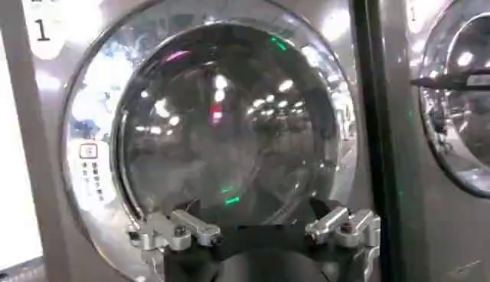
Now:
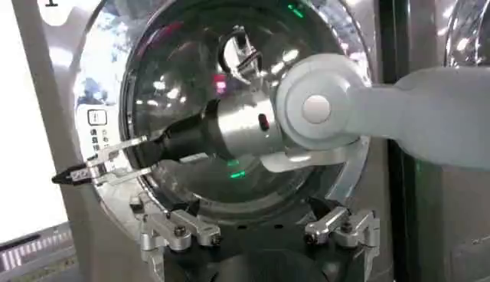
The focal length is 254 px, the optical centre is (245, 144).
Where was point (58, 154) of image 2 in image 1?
[39, 188]
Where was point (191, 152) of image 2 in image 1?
moved
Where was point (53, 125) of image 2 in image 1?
[37, 157]
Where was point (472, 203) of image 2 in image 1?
[453, 225]
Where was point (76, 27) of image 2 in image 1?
[69, 60]
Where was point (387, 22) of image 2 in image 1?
[365, 56]
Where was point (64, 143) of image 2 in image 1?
[49, 175]
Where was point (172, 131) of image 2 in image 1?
moved
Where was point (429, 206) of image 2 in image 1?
[414, 229]
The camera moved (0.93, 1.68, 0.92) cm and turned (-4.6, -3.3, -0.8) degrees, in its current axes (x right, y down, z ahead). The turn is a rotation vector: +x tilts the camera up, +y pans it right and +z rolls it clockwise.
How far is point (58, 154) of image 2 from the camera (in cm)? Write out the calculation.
Same point in image 1: (39, 188)
Lens distortion: small
Without the rotation = (39, 188) rotated by (4.6, 3.3, 0.8) degrees = (64, 163)
Parallax in y = 163 - 154 = 9 px, too small to triangulate
Depth by eye ≈ 50.9 cm
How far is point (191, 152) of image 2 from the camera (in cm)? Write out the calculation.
Same point in image 1: it moved, so can't triangulate
Depth by eye ≈ 27.8 cm
